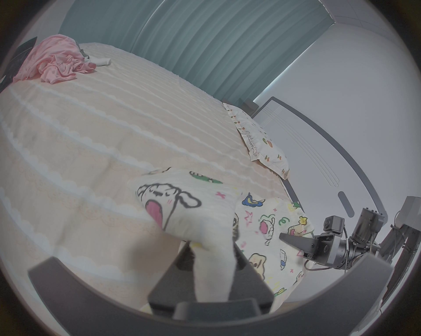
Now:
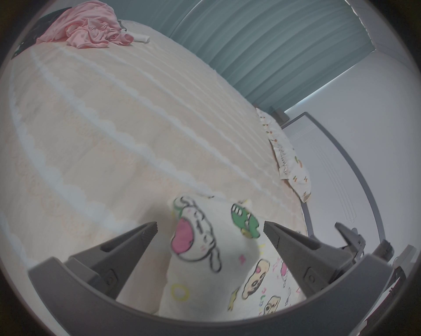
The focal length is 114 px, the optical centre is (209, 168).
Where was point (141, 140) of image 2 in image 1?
[110, 145]
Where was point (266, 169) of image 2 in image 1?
[232, 154]
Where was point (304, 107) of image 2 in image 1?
[271, 93]
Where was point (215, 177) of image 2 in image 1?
[171, 164]
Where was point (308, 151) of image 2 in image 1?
[280, 132]
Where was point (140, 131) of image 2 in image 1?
[109, 140]
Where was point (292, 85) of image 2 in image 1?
[256, 74]
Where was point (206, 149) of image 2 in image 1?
[163, 144]
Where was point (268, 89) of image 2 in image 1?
[234, 83]
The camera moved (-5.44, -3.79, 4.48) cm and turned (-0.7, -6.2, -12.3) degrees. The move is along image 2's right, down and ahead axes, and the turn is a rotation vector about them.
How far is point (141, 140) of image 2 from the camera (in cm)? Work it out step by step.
Match in image 1: (110, 145)
Lens distortion: too large to triangulate
Estimated depth: about 11.9 cm
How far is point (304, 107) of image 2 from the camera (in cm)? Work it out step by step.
Match in image 1: (271, 93)
Lens distortion: too large to triangulate
Estimated depth: about 100.1 cm
